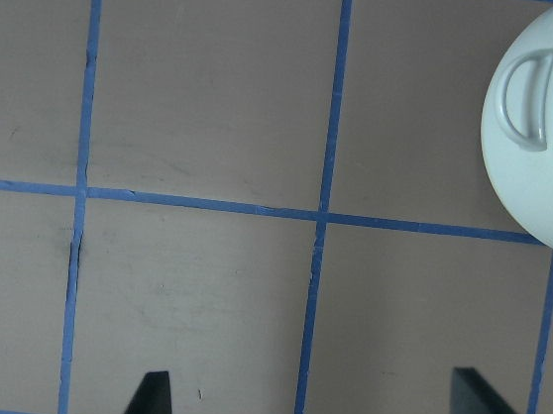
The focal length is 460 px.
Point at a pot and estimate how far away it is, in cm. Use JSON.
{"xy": [533, 147], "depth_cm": 33.3}
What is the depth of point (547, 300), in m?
0.46
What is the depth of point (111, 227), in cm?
45.5
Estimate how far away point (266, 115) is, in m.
0.45
